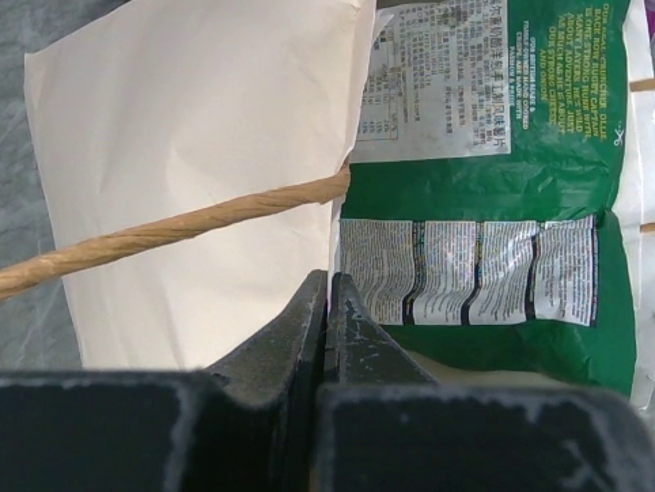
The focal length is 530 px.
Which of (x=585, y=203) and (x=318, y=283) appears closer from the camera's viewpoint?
(x=318, y=283)

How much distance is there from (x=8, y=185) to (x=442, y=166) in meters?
0.333

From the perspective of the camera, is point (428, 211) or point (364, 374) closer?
point (364, 374)

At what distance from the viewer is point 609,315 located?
20.9 centimetres

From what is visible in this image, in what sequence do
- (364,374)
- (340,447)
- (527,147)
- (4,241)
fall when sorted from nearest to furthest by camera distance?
(340,447), (364,374), (527,147), (4,241)

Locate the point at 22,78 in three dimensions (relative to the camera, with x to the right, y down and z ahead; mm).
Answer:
(-230, -127, 404)

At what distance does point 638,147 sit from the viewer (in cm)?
24.4

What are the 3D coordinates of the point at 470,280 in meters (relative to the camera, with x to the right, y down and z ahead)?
(0.069, 0.017, 0.253)

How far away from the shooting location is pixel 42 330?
0.415 m

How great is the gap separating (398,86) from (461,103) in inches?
1.30

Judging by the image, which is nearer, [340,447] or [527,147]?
[340,447]

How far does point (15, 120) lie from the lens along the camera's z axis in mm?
405

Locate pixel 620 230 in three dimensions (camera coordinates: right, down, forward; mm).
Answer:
(133, -7, 234)

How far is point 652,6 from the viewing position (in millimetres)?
363

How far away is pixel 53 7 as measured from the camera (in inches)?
15.78

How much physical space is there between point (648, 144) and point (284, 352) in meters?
0.233

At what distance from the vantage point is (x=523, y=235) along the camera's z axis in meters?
0.243

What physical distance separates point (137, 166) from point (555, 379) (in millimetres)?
219

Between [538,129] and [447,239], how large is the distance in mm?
66

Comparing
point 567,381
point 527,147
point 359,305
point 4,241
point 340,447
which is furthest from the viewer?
point 4,241

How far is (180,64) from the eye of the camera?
0.254 meters

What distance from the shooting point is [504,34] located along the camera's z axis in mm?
234

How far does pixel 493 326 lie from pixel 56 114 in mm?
284
